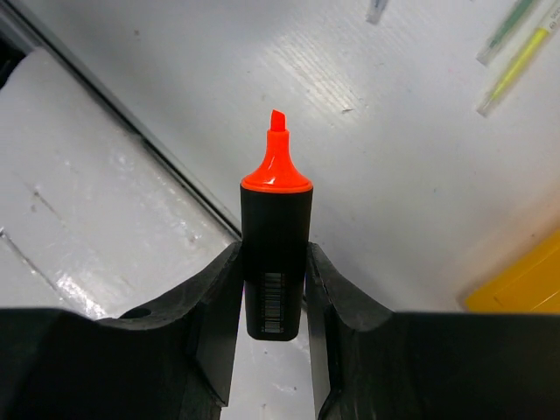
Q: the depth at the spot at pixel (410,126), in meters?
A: about 0.224m
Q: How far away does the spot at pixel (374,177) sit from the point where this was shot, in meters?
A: about 0.232m
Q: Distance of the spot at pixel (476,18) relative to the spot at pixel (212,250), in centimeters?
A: about 23.1cm
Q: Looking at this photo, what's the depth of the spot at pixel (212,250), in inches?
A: about 10.0in
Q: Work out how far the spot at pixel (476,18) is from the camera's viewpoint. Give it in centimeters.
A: about 20.9cm
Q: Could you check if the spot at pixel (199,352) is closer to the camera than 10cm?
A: yep
